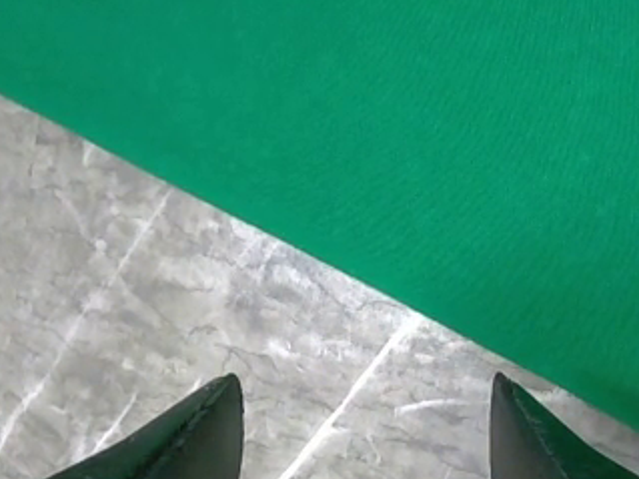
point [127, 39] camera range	22.4 centimeters
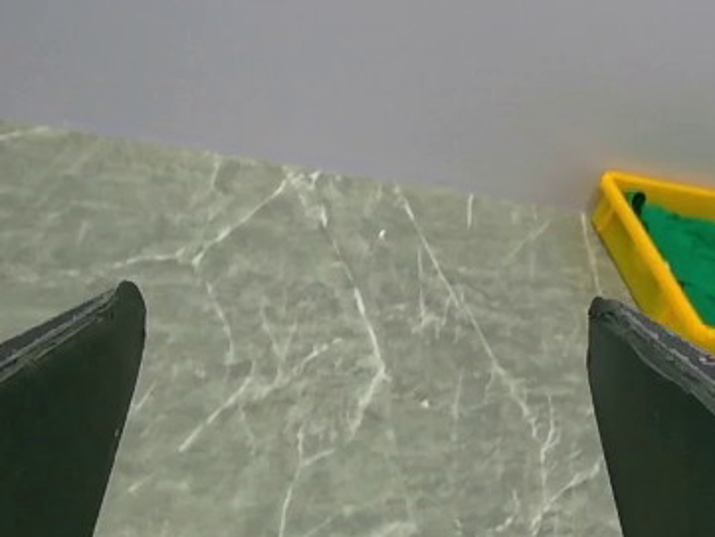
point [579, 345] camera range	73.2 centimeters
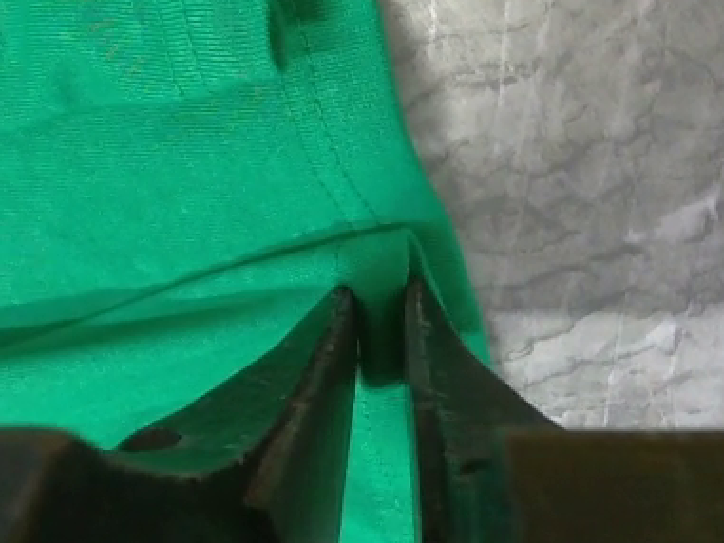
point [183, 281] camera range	16.4 centimeters
